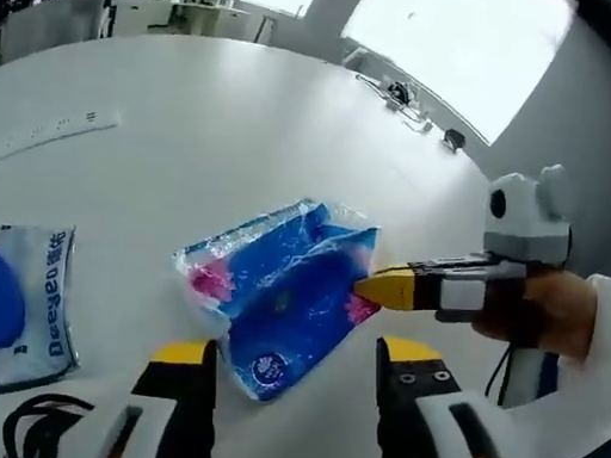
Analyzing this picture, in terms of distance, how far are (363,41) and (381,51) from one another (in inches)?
9.06

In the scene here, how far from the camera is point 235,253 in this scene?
0.491 feet

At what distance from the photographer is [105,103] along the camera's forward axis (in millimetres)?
237

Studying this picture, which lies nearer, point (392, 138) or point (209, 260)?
point (209, 260)

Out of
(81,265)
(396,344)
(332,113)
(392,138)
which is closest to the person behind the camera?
(396,344)

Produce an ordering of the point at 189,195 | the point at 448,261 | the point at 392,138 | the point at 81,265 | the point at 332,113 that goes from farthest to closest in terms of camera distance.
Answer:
the point at 392,138, the point at 332,113, the point at 189,195, the point at 448,261, the point at 81,265

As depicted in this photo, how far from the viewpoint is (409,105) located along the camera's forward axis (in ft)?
4.119

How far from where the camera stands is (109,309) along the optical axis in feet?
0.403

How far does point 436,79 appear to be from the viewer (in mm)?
1623

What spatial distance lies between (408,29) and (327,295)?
2463 millimetres

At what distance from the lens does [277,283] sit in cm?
14.4

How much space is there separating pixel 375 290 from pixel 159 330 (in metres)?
0.151

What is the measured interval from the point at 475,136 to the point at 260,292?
6.941ft

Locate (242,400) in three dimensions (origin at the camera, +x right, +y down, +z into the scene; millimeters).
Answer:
(-39, 109, 129)

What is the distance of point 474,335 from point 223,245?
335 millimetres

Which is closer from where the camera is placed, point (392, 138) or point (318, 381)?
point (318, 381)

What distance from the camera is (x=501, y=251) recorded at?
0.156 m

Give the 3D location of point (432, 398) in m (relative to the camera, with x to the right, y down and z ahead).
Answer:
(0.042, 0.055, 0.060)

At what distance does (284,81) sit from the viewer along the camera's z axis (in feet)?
1.773

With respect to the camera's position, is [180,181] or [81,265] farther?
[180,181]

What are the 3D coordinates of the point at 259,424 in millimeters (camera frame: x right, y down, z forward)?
(-28, 124, 122)

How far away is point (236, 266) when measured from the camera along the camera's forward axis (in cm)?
14.5

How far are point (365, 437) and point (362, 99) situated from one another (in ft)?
2.846
